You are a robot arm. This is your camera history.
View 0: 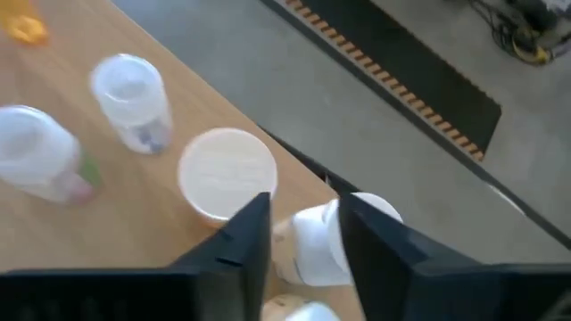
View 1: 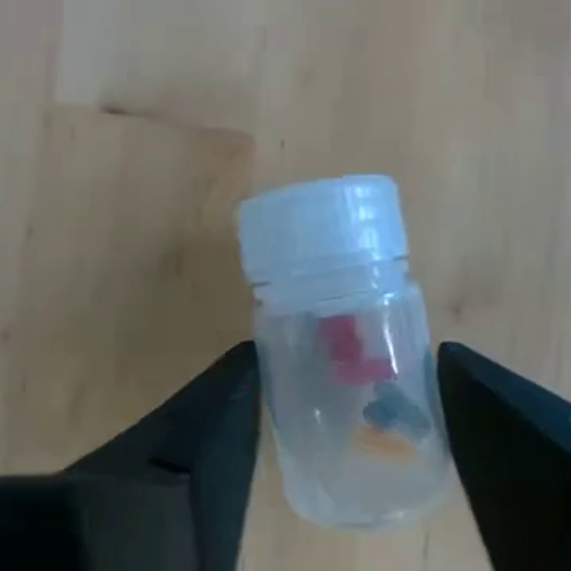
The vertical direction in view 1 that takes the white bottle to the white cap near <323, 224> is up.
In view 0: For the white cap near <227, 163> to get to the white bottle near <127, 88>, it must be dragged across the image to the left.
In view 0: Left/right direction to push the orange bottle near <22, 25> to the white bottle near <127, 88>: right.
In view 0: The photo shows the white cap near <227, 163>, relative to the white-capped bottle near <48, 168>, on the right.
